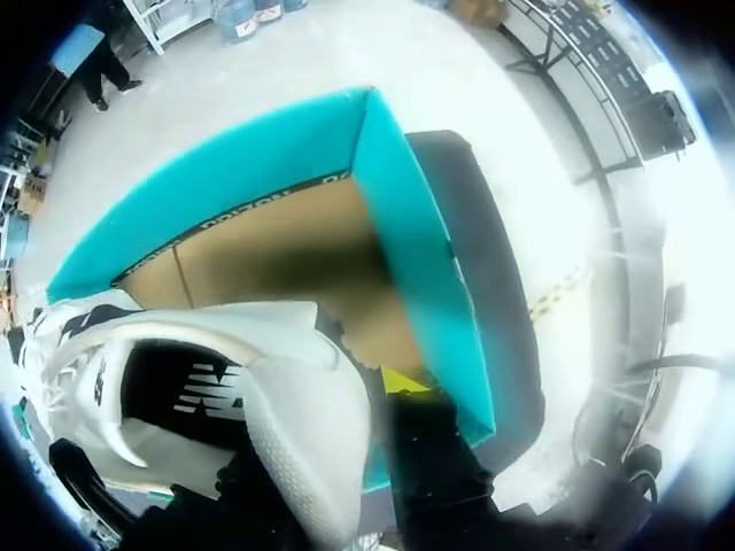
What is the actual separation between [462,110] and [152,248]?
158.9 cm

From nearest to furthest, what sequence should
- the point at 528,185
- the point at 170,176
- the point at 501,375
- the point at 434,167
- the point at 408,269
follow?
the point at 170,176 → the point at 408,269 → the point at 434,167 → the point at 501,375 → the point at 528,185

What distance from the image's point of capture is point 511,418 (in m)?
0.331

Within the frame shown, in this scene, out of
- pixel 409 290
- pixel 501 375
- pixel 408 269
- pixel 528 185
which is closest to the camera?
pixel 408 269

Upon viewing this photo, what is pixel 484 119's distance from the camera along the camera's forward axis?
1139 millimetres

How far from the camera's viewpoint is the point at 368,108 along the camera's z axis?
14.6 centimetres

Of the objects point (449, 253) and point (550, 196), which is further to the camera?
point (550, 196)

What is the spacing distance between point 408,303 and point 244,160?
0.217 m

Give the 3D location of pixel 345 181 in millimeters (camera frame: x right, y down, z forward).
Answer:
(-18, -113, 273)

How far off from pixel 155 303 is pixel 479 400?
15.41 inches

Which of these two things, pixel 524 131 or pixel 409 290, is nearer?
pixel 409 290

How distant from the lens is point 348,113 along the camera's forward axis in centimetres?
14.7

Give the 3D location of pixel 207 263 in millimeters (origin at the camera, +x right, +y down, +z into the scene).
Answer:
(-187, -16, 255)

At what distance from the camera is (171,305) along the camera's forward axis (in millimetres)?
248

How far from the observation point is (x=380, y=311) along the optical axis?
28.4 centimetres

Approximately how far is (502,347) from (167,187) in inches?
17.70

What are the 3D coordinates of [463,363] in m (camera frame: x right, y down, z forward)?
(0.083, 0.069, 0.173)

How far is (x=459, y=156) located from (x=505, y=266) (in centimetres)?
17.7

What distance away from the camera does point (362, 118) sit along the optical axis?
0.160 m

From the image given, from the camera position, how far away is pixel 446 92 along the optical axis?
1.105 m

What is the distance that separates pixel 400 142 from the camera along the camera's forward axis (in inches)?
5.29

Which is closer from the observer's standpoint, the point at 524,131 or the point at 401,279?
the point at 401,279

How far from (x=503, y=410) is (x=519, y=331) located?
0.488 feet
